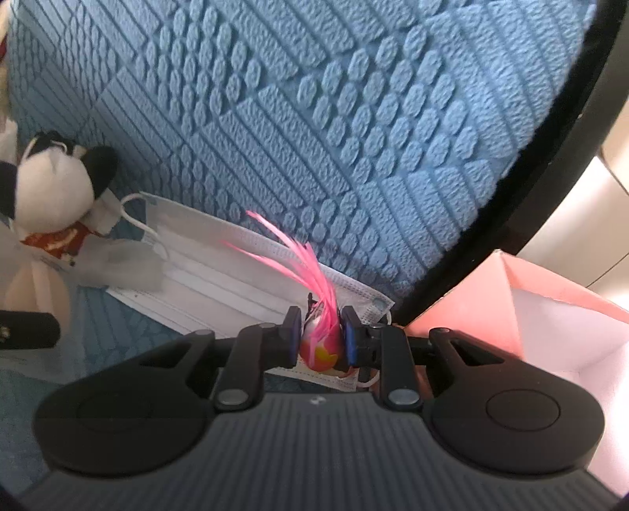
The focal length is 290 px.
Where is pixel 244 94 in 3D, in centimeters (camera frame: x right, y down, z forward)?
(-3.4, -6.5, 11.1)

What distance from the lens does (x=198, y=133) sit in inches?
5.10

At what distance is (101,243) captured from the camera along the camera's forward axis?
0.155 metres

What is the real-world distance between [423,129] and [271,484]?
115 millimetres

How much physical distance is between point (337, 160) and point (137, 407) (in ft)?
0.376

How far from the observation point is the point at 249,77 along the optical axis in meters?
0.104

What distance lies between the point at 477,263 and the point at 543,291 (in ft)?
0.135

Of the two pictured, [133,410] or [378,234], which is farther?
[378,234]

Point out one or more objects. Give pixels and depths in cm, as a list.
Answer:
- pink feather toy (319,346): 11.8 cm
- face mask (220,271): 17.8 cm

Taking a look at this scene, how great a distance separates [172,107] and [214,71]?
1.27 inches

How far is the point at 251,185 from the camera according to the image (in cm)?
14.4

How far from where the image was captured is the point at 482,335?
0.097 meters

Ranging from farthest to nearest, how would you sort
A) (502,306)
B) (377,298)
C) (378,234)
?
1. (377,298)
2. (378,234)
3. (502,306)

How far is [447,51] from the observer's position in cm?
7.8

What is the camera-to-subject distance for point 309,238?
0.157 metres

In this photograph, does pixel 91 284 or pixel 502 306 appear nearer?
pixel 502 306

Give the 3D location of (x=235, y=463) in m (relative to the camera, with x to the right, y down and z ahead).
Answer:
(-0.015, 0.037, 0.037)

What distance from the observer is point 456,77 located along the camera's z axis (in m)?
0.084
